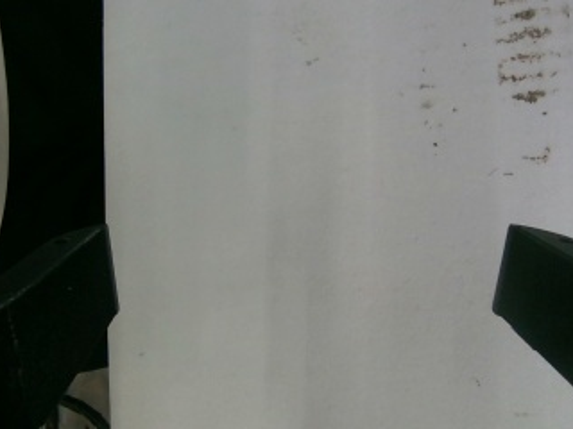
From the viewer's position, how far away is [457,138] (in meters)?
0.214

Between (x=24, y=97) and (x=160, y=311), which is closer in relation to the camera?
(x=160, y=311)

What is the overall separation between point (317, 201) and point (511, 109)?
0.114 meters

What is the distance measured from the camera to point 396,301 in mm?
211

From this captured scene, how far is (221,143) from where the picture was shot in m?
0.217

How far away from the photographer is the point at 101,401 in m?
0.223

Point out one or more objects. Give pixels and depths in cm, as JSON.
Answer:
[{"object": "white sheet", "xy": [292, 222], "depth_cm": 21.4}]

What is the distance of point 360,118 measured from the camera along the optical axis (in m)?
0.216

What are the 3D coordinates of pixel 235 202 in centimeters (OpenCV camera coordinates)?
(-2.9, -0.6, 21.6)

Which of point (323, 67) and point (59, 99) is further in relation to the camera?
point (59, 99)

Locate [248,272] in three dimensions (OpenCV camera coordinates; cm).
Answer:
(-2.1, 3.2, 21.4)

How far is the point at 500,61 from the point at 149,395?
0.872 ft

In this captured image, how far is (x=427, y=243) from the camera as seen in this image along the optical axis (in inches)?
8.34

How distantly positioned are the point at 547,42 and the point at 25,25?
14.70 inches

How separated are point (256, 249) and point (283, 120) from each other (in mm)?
73

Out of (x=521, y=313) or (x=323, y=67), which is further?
(x=323, y=67)

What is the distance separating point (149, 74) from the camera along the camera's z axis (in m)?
0.221

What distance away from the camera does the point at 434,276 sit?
0.211 m
